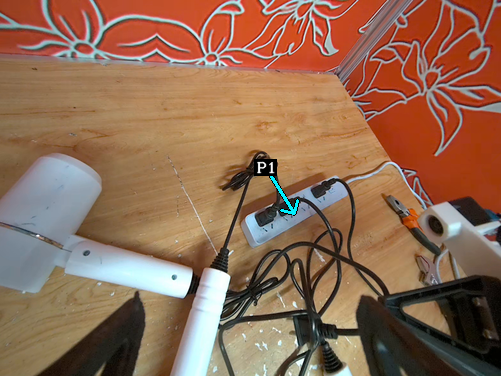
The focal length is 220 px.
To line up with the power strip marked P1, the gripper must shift right.
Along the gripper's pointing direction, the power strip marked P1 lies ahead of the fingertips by 233mm.
